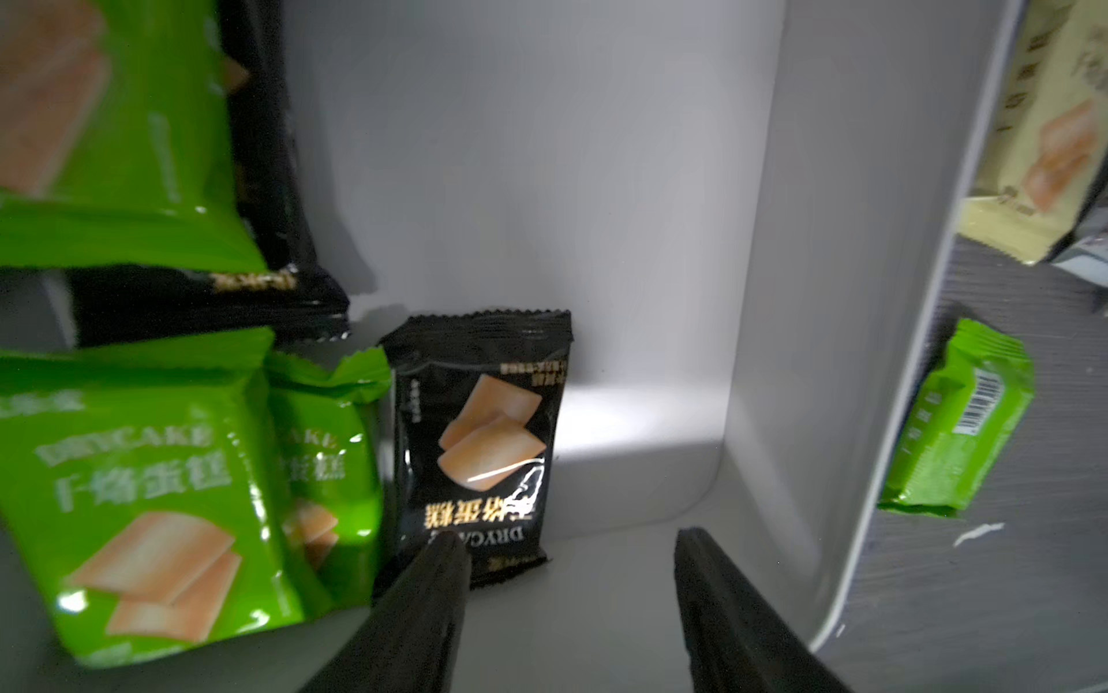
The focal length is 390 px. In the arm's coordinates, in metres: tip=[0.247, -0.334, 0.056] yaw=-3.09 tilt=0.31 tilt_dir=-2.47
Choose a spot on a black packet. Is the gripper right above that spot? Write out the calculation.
Black packet: pixel (480, 444)
Where the gripper would land: (541, 503)
Error right in the picture ≈ -0.016 m
Error up in the picture ≈ 0.021 m
Picture right, in the arm's axes = (cos(yaw), sin(yaw)) = (cos(-3.09), sin(-3.09)) = (-0.999, -0.052)
Picture up, in the arm's axes = (-sin(yaw), cos(yaw)) = (0.052, -0.999)
Move = error right × picture right + error up × picture up = -0.016 × (-0.999, -0.052) + 0.021 × (0.052, -0.999) = (0.017, -0.020) m
Target = tip + move = (0.247, -0.334) + (0.017, -0.020) = (0.264, -0.354) m
Distance to move = √(0.017² + (-0.020)²) = 0.026 m
Lined up (within 0.02 m)? 0.026 ≥ 0.02, so no
